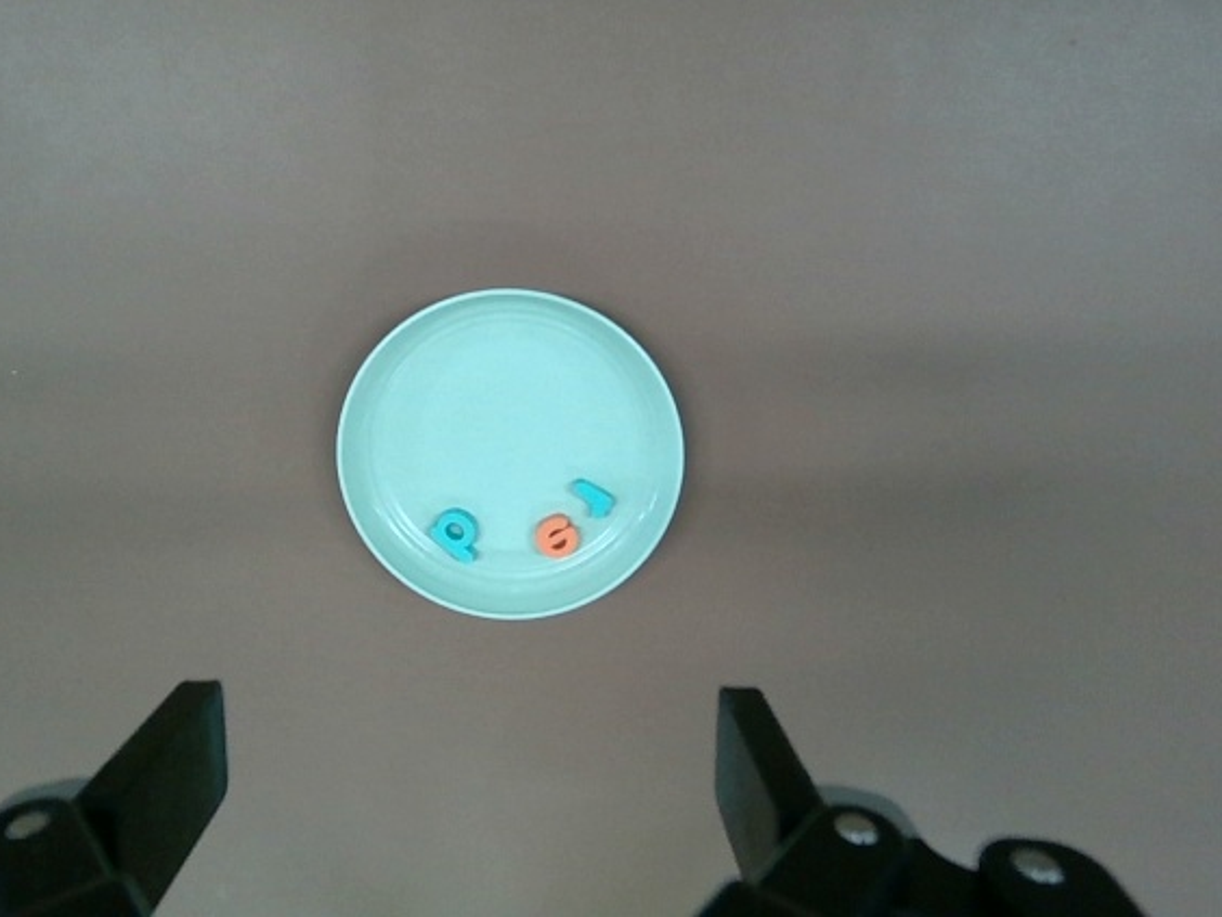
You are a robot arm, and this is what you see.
Query: teleop here, will the blue plate at column 512, row 430 fit between the pads at 20 in open? (yes/no)
Result: Yes
Query: Estimate depth: the blue plate at column 512, row 430. (Unit: inches) Roughly is fine.
Result: 19 in
